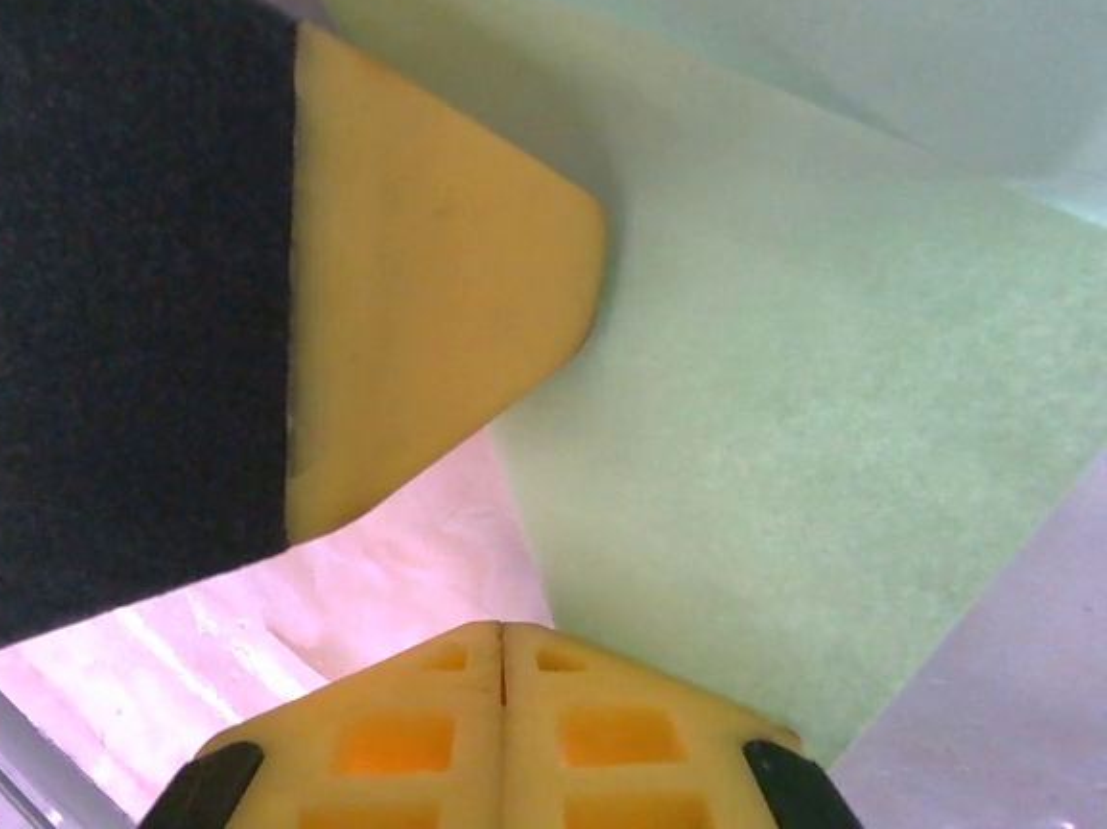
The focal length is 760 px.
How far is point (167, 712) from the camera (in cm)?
15.2
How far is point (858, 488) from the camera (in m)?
0.075
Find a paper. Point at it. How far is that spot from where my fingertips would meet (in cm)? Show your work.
Where the fingertips would meet: pixel (498, 661), depth ≈ 9.3 cm
Paper: pixel (831, 398), depth ≈ 7.4 cm
Ahead = object depth - fingertip depth = 7.4 - 9.3 = -1.9 cm
Right of the fingertips ≈ 3.3 cm
Down from the fingertips ≈ -3.3 cm
Total distance = √(ahead² + right² + down²) = √((-1.9)² + 3.3² + (-3.3)²) = 5.0 cm
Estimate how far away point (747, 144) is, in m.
0.072
